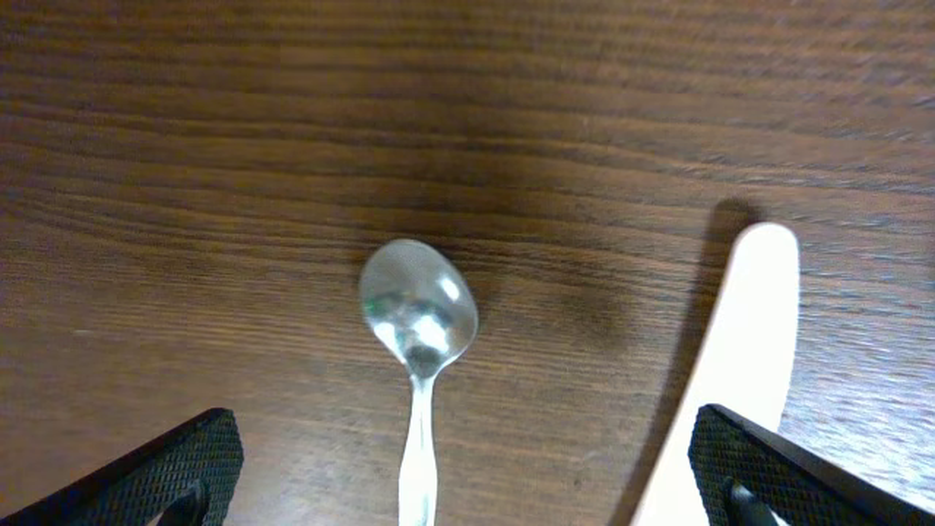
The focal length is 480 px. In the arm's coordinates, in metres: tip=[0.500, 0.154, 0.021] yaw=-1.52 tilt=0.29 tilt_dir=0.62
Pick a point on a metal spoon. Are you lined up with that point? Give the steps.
Metal spoon: at (420, 309)
Where the gripper would land: (481, 377)
Gap right in the image ≈ -0.013 m
Gap up in the image ≈ 0.020 m
Image right, in the arm's axes = (cos(yaw), sin(yaw)) = (cos(-1.52), sin(-1.52)) = (0.051, -0.999)
Image up, in the arm's axes = (-sin(yaw), cos(yaw)) = (0.999, 0.051)
Move = gap right * image right + gap up * image up = -0.013 * (0.051, -0.999) + 0.020 * (0.999, 0.051) = (0.019, 0.014) m
Target = tip + move = (0.500, 0.154) + (0.019, 0.014) = (0.519, 0.168) m
Length of the move = sqrt(0.019^2 + 0.014^2) = 0.024 m
Lined up (within 0.02 m)? 0.024 >= 0.02, so no
